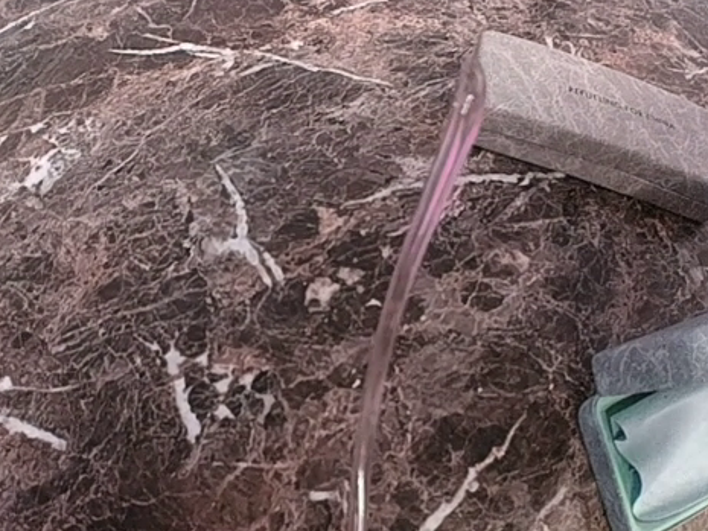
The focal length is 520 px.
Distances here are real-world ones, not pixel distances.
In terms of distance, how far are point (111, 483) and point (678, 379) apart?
0.203m

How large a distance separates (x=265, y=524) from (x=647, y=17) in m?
0.460

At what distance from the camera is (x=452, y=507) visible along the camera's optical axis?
18.1 centimetres

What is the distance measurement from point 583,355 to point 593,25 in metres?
0.268

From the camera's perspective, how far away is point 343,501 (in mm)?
179

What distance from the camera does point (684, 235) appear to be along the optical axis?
0.255m

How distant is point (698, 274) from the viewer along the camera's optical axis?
0.800 ft

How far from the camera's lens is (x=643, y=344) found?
0.156 m

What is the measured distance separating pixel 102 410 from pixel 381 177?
0.163 metres

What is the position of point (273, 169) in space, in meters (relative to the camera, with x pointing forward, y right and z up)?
(0.245, -0.038, 0.046)

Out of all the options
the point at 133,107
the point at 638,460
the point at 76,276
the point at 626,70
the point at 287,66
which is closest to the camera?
the point at 638,460

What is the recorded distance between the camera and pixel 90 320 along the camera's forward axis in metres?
0.202

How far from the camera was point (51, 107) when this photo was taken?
25.6cm

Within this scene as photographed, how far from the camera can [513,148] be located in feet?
0.833

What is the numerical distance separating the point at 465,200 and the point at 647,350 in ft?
0.392

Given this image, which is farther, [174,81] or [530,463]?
[174,81]

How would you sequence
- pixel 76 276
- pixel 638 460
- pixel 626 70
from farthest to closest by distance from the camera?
1. pixel 626 70
2. pixel 76 276
3. pixel 638 460

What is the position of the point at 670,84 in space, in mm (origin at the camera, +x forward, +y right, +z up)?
(322, 232, 137)

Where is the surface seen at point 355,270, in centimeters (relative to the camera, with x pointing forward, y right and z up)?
(22.4, 0.1, -0.2)

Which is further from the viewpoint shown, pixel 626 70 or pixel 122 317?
pixel 626 70

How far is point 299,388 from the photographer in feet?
0.648

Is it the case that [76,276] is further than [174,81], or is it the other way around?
[174,81]

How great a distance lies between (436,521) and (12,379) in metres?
0.183
